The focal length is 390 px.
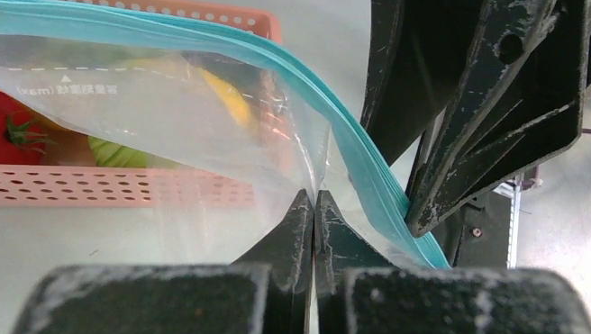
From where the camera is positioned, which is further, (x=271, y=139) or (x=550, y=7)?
(x=271, y=139)

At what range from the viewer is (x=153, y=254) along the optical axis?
0.35 m

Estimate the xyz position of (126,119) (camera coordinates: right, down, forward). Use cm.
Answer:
(-6.5, -1.9, 15.3)

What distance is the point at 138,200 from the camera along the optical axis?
350 mm

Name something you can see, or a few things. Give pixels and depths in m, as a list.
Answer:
- zipper [206,34]: 0.117 m

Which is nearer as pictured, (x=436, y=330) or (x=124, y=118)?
(x=436, y=330)

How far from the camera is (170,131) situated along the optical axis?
15.7 centimetres

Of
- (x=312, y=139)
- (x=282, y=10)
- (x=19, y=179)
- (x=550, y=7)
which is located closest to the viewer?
(x=550, y=7)

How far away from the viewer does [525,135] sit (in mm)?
154

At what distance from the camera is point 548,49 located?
0.13 metres

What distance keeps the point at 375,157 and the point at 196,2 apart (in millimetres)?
345

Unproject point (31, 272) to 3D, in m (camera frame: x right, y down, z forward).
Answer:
(-0.211, 0.084, 0.326)

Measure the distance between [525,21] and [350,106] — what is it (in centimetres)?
38.1

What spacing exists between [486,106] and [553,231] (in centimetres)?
42.2

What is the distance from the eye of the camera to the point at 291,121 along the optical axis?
141mm

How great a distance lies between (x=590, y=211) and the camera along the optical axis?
480mm

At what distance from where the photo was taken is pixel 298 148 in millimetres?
144

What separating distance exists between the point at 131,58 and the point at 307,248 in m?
0.10
